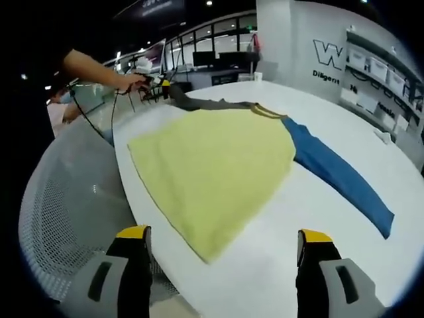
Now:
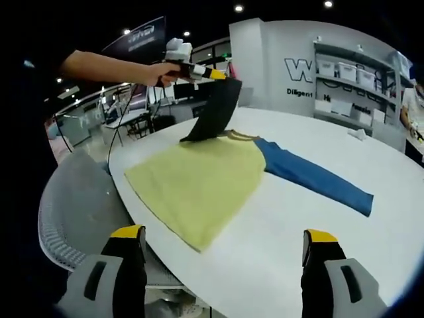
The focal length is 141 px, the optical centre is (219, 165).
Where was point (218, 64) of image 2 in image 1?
[242, 36]
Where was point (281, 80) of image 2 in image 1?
[307, 60]
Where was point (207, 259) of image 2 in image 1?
[215, 271]
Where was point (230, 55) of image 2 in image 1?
[255, 28]
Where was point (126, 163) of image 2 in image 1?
[131, 132]
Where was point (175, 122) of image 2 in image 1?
[193, 88]
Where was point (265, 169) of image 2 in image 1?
[294, 158]
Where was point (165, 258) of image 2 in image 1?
[165, 263]
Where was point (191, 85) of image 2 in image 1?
[212, 53]
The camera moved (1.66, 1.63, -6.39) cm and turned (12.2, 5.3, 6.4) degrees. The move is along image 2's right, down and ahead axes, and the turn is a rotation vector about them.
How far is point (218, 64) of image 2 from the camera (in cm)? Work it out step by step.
In image 1: (242, 36)
Lens distortion: too large to triangulate
Estimated depth ≈ 323.2 cm
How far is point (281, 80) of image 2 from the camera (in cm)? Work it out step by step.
In image 1: (307, 60)
Lens distortion: too large to triangulate
Estimated depth ≈ 215.7 cm
